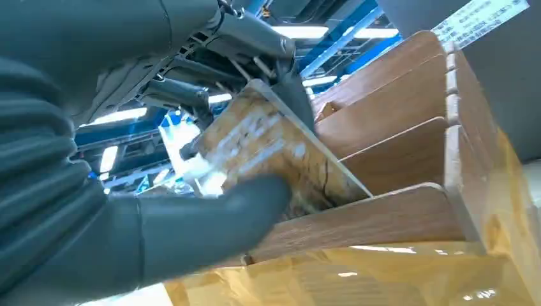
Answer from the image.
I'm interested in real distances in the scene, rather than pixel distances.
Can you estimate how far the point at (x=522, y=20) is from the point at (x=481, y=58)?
The Euclidean distance from the point at (x=481, y=58) to the point at (x=522, y=20) measures 34 millimeters.
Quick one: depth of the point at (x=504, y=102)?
The distance between the lens and the point at (x=504, y=102) is 237 millimeters.
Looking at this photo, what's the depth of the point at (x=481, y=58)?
The z-distance from the camera to the point at (x=481, y=58) is 228 millimeters.
